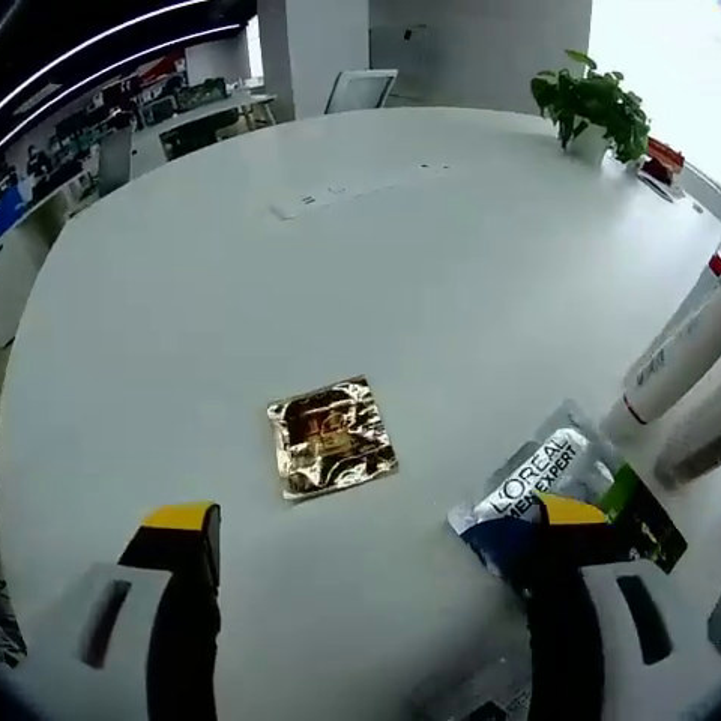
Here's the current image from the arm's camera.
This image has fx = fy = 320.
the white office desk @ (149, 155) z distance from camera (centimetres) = 127.1
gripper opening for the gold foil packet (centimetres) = 6.3
